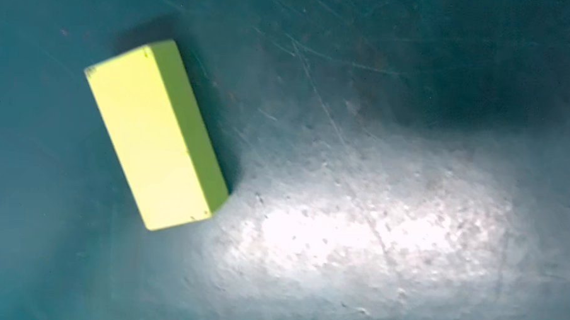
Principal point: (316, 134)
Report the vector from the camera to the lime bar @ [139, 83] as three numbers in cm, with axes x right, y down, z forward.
(-6.4, -1.0, 14.7)
